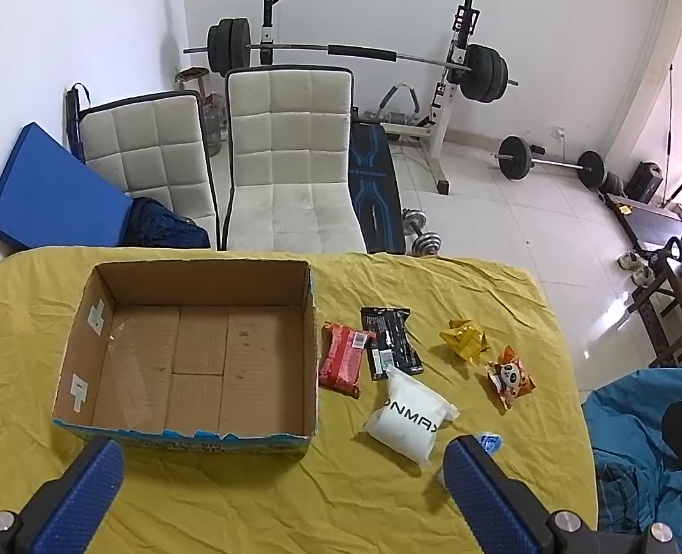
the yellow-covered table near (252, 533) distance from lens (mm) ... 408
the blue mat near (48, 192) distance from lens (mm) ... 711
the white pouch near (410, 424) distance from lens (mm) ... 488
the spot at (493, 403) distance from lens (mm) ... 565
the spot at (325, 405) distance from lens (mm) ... 536
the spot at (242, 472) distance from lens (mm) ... 457
